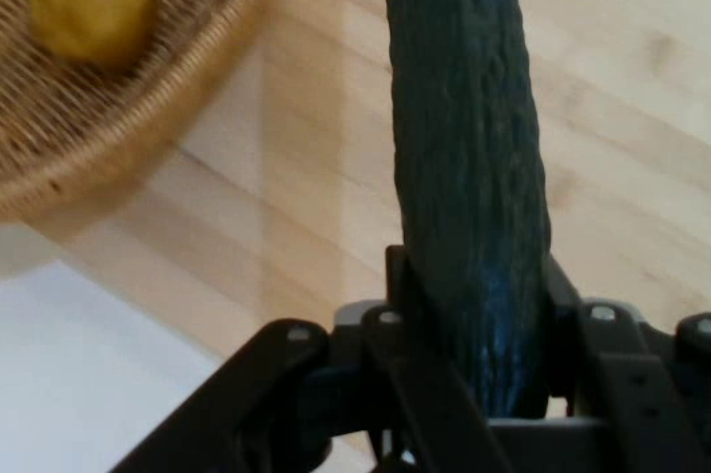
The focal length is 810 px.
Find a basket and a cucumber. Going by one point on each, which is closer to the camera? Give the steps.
Basket: at (4, 128), depth ≈ 38.7 cm
Cucumber: at (465, 119), depth ≈ 14.4 cm
Comparison: 14.4 < 38.7
Answer: cucumber
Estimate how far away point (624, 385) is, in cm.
10.8
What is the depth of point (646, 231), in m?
0.376
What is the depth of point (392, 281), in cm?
15.5
